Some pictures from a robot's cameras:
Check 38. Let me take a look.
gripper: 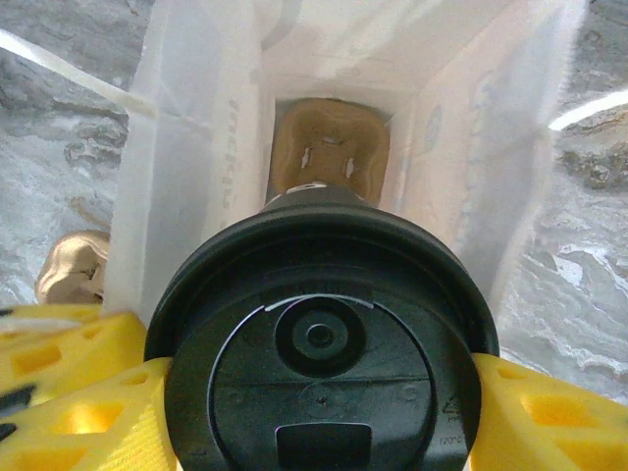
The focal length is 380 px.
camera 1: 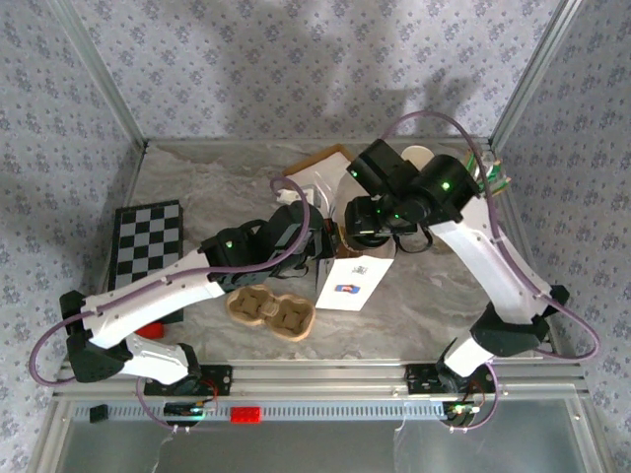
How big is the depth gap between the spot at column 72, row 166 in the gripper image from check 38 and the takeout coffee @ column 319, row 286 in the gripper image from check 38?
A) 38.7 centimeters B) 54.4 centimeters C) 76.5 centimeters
A) 38.7 centimeters
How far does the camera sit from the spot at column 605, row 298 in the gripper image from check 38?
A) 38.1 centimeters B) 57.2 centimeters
A) 38.1 centimeters
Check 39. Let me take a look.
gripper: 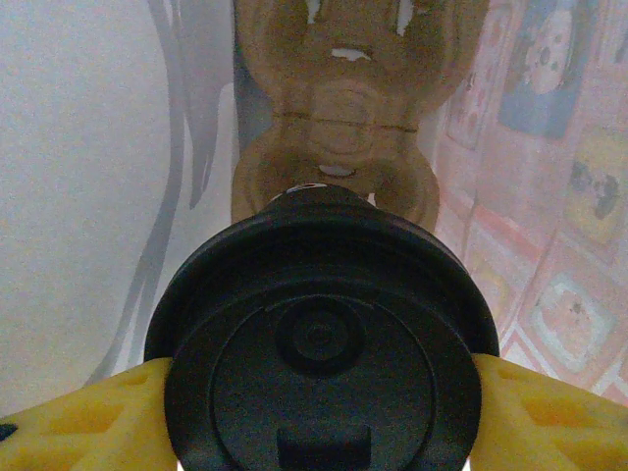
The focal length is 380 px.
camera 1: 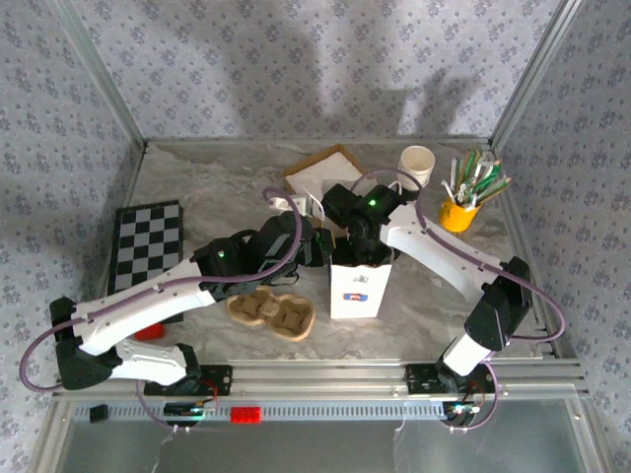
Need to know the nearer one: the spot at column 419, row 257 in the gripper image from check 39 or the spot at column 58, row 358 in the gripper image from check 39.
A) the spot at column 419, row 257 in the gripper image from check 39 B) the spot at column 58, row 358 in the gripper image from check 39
A) the spot at column 419, row 257 in the gripper image from check 39
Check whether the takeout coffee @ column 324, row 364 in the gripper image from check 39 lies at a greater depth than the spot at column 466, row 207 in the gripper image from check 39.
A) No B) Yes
A) No
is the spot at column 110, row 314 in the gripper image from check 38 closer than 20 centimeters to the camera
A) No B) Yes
B) Yes
